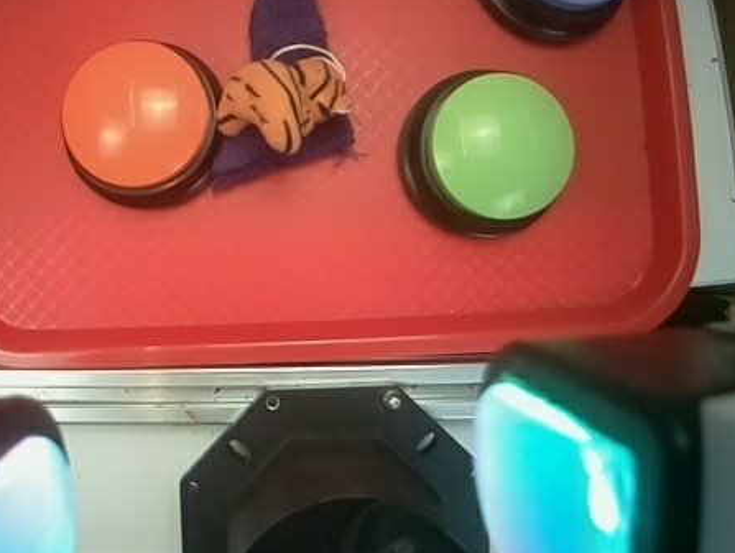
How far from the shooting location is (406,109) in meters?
0.30

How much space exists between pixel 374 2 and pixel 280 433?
23.8cm

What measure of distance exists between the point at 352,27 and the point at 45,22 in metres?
0.17

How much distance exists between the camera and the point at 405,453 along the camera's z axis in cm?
27.8

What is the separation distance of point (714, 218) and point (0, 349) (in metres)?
0.41

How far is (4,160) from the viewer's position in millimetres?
260

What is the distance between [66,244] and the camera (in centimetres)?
26.8

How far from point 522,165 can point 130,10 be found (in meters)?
0.22

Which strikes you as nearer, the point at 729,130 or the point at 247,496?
the point at 247,496

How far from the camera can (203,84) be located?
0.25m

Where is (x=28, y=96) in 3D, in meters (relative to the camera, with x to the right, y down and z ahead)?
(-0.182, -0.097, 0.262)

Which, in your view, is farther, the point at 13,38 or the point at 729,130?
the point at 729,130

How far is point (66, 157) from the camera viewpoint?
10.50 inches

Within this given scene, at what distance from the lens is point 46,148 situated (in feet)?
0.87

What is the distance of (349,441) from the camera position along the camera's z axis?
26.6 cm

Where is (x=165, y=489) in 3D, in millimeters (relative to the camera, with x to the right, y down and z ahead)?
(-105, 113, 278)

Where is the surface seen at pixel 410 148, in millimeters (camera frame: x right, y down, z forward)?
(23, -66, 284)

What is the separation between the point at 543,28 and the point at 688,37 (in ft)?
0.36

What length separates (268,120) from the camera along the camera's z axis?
22.8cm

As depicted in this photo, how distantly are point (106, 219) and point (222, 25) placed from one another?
12.5 cm
